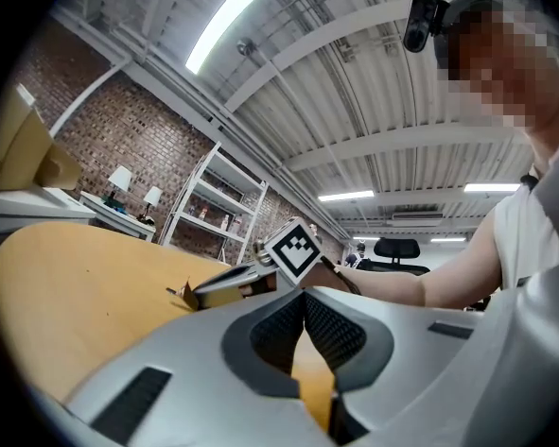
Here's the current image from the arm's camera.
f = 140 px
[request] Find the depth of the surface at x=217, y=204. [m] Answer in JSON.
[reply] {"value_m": 2.26}
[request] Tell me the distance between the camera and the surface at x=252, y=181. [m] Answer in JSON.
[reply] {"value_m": 2.11}
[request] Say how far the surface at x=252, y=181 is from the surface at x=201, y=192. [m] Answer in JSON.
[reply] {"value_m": 0.74}
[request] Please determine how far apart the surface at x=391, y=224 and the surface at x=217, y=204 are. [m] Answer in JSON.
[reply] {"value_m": 4.93}
